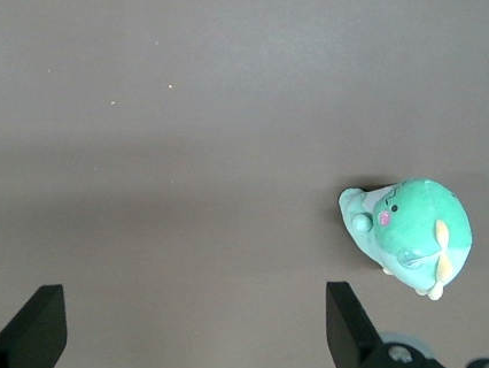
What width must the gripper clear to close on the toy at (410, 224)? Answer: 12cm
